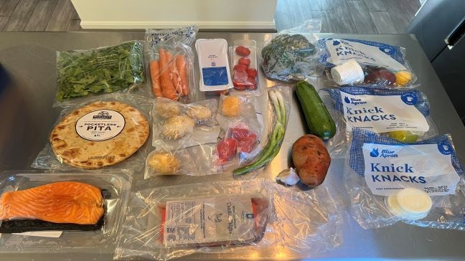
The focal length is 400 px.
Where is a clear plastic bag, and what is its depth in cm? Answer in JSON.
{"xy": [99, 134], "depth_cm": 71.5}
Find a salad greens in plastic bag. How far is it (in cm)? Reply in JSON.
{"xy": [99, 70], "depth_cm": 80.1}
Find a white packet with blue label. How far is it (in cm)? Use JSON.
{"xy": [377, 115], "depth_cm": 77.2}
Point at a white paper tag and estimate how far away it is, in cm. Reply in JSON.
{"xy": [409, 168], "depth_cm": 70.4}
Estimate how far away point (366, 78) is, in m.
0.830
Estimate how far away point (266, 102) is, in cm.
79.2
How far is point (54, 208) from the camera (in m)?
0.633
